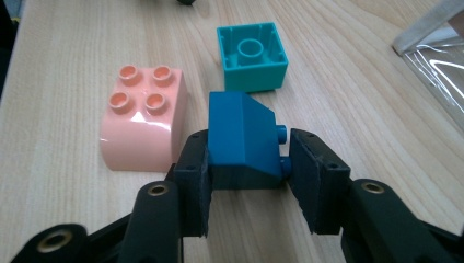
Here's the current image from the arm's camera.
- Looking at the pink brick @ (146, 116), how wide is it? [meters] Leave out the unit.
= 0.034
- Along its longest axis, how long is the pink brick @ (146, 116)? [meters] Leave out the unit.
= 0.049
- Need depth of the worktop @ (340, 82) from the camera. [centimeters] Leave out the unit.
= 13.8
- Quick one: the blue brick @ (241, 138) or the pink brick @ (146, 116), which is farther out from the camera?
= pink brick
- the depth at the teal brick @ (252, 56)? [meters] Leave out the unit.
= 0.118
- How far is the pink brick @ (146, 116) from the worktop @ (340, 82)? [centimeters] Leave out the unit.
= 10.9
